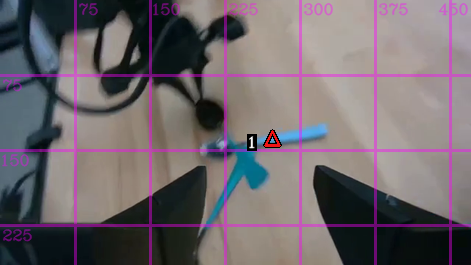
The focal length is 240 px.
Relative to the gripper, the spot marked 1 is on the right.
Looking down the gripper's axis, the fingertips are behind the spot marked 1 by 185 millimeters.
